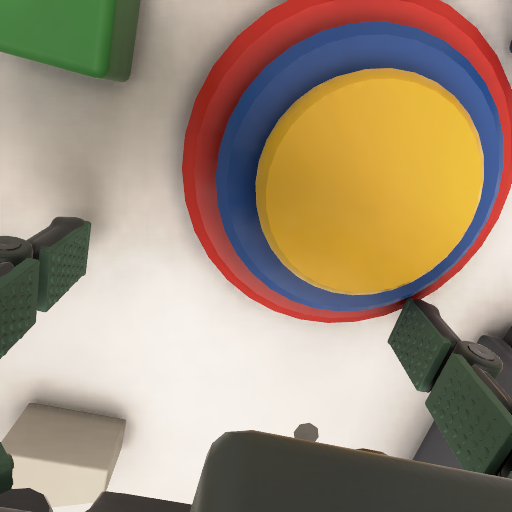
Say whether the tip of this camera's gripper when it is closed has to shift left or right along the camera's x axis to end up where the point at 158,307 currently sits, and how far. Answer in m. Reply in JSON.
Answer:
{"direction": "left", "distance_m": 0.046}

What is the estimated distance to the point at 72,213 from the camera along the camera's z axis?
0.587 feet

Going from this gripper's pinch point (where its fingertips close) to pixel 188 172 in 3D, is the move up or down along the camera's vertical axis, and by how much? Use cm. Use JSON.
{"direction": "up", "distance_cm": 4.7}

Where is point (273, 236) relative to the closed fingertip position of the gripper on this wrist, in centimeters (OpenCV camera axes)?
(0.9, -2.0, -3.3)

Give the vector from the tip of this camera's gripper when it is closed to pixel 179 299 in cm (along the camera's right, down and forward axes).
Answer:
(-3.5, 0.9, 2.5)

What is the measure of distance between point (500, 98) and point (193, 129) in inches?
4.67

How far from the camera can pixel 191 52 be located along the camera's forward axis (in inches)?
6.15

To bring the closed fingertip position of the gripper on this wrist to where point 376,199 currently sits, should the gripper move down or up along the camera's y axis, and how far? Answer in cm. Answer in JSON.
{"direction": "up", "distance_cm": 3.2}

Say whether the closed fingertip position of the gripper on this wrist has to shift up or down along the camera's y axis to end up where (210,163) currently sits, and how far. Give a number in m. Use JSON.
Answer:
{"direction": "up", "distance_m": 0.050}

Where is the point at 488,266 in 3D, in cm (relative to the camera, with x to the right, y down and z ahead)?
(11.5, 0.5, 19.4)

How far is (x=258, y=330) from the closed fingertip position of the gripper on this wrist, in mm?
42

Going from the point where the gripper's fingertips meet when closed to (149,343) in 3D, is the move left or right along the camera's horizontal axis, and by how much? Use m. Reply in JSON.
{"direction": "left", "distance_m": 0.053}

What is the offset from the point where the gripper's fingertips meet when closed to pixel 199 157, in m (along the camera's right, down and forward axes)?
(-0.020, -0.052, -0.016)

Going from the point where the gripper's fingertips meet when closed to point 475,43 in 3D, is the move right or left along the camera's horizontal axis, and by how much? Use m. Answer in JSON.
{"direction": "right", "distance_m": 0.083}

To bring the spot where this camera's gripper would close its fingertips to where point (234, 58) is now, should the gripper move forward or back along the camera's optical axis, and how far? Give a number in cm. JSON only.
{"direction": "back", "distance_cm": 2.8}

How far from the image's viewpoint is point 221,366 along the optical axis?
212 millimetres

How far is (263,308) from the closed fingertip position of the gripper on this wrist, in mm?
32

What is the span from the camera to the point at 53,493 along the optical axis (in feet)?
0.644

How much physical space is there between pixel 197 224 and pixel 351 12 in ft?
0.321
